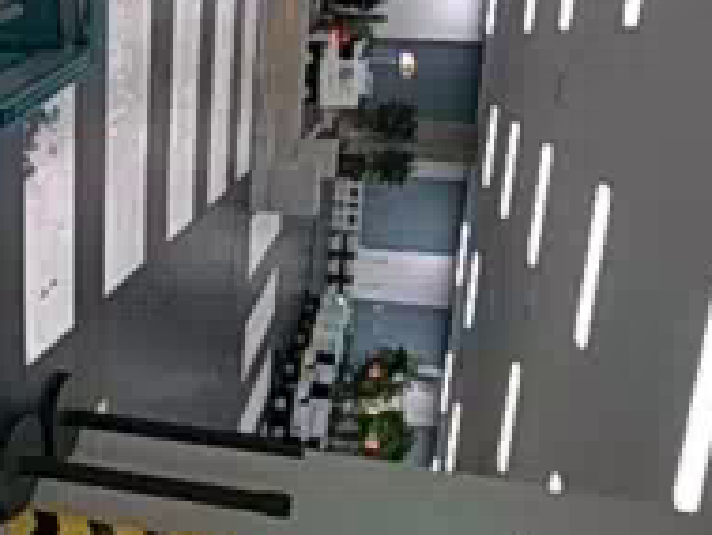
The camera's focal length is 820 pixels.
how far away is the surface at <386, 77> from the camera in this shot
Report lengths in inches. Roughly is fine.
514 in
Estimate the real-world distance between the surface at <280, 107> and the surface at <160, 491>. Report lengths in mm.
4960 mm
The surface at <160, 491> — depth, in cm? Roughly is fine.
242 cm
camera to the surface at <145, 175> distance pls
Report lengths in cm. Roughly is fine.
358 cm
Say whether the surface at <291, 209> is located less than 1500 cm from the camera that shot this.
yep
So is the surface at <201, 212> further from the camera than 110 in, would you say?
yep
